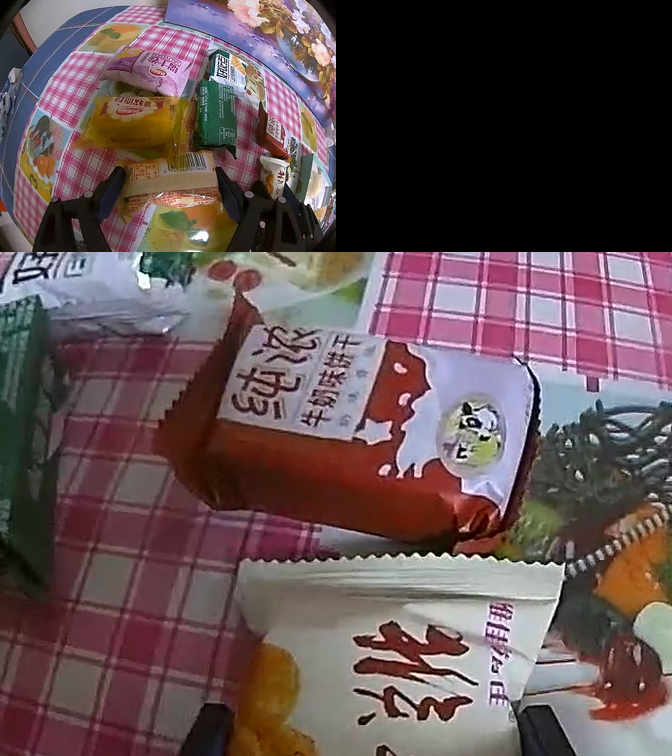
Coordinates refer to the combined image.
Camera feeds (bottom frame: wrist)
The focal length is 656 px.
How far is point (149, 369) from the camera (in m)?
0.177
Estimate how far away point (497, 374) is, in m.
0.140
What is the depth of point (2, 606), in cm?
14.7
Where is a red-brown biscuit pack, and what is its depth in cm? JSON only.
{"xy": [369, 436], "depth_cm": 13.3}
